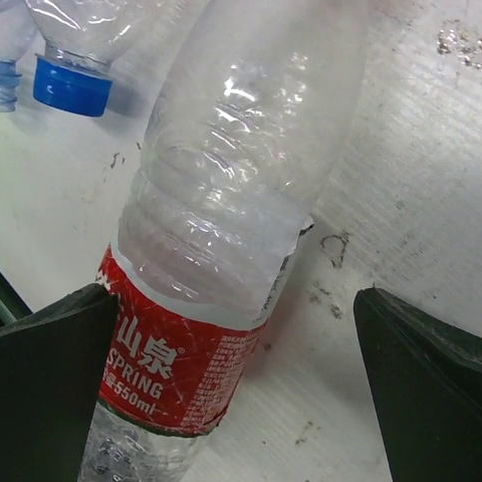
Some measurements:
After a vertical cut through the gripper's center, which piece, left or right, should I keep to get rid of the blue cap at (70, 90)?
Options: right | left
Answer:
right
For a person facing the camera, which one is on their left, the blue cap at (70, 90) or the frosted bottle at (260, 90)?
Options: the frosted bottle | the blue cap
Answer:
the frosted bottle
